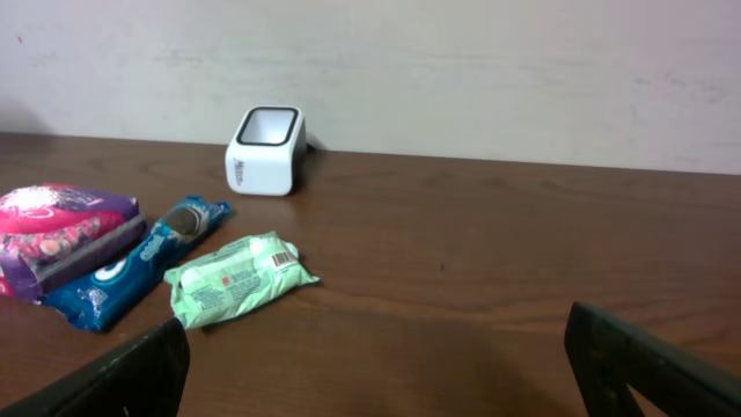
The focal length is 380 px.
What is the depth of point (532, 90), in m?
0.529
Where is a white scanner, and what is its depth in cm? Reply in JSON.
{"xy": [266, 150], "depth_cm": 47.1}
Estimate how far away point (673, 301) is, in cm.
33.1
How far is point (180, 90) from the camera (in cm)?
61.7
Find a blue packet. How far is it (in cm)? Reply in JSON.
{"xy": [96, 299], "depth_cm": 30.3}
